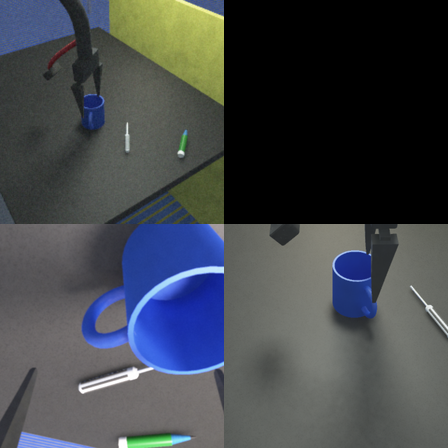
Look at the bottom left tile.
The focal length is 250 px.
> How far ahead, along the approach direction, is the screwdriver from the gripper fingers?
85mm
> How far to the left or right of where the gripper is pointing is the mug?
right: 52mm
> I'm aiming for the screwdriver: left or right from here?
left
> How far away along the pointing direction is the mug from the gripper fingertips?
80mm
> Tell me how much farther the gripper must advance to line up with the marker.
87mm
> How much do the fingers need to go left or right to get in line with the marker?
right: 44mm
